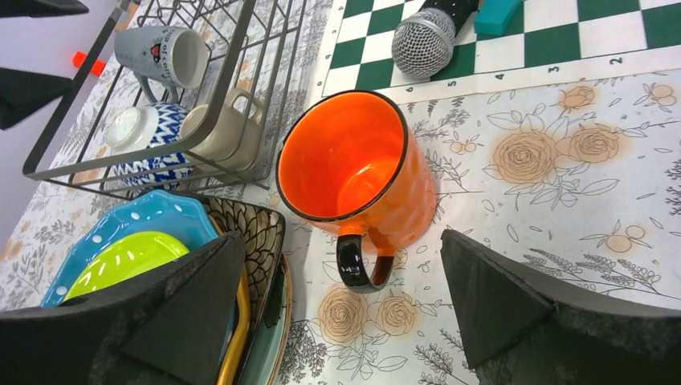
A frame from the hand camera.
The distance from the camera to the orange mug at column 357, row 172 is 11in.
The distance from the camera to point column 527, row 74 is 10in.
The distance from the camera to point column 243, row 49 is 18in.
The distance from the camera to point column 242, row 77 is 17in.
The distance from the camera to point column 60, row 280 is 12in.
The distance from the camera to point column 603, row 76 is 9in.
